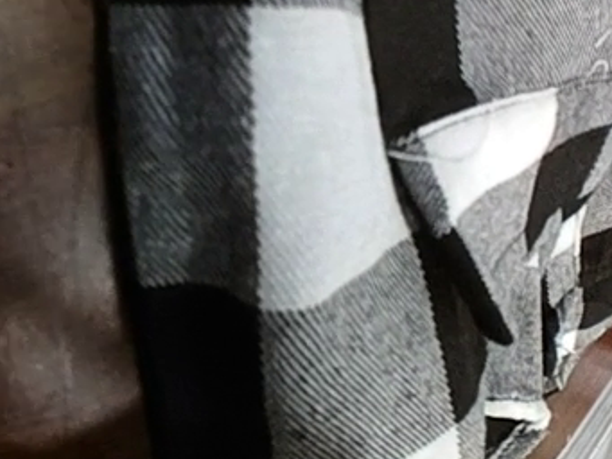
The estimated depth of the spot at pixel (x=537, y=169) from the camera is 12.6 cm.
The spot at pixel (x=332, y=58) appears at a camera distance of 7.5 cm.
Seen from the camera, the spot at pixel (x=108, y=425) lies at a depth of 8.9 cm.
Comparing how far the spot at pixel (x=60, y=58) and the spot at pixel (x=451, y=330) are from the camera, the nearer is the spot at pixel (x=60, y=58).
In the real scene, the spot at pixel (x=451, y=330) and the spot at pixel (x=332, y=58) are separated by 6.0 cm, point to point.
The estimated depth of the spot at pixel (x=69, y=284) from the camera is 7.9 cm.
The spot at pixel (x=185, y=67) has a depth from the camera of 7.0 cm.
